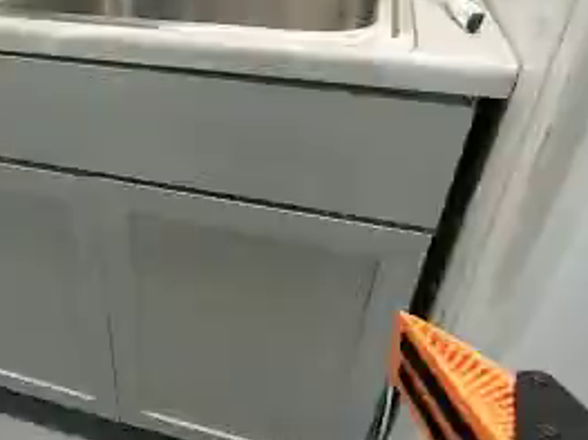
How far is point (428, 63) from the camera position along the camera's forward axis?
588 mm

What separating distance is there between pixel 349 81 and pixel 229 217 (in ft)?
0.80

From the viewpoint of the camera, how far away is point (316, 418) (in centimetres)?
93.8

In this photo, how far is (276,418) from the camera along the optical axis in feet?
3.14

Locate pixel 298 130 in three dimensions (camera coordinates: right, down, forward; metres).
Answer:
(0.003, -0.105, 0.646)

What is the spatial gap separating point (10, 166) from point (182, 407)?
0.55 m

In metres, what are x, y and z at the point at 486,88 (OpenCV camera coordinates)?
(0.189, -0.134, 0.592)

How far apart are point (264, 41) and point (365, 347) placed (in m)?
0.47

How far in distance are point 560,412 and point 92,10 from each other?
42.32 inches

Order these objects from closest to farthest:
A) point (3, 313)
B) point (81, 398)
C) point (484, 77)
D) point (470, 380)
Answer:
point (470, 380), point (484, 77), point (3, 313), point (81, 398)

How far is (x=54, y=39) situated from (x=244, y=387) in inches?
24.99

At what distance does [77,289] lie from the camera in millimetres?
860

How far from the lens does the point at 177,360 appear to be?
91.7 cm

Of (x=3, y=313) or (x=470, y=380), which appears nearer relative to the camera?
(x=470, y=380)

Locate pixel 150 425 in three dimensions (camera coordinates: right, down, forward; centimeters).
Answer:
(-28.3, 41.1, 103.2)

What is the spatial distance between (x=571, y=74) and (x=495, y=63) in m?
0.14

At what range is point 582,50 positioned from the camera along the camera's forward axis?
0.44 m

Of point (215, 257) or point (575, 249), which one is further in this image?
point (215, 257)

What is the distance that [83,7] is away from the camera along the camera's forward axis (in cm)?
96.6

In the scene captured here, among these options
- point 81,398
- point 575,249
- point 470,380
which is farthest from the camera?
point 81,398

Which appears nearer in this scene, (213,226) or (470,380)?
(470,380)

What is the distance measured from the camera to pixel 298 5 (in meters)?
1.02

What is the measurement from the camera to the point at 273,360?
87.4 centimetres
